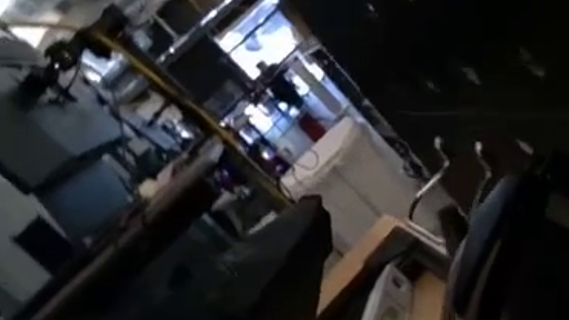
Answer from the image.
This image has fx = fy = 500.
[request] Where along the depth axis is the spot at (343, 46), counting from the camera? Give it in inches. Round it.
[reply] approximately 9 in
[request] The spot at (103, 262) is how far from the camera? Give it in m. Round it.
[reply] approximately 0.83 m
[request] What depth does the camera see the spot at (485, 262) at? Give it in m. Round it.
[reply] approximately 0.09 m
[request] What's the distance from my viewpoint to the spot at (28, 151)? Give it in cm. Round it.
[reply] approximately 83 cm
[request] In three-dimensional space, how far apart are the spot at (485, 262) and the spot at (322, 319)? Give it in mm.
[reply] approximately 516 mm
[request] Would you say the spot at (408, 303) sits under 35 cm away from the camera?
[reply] no
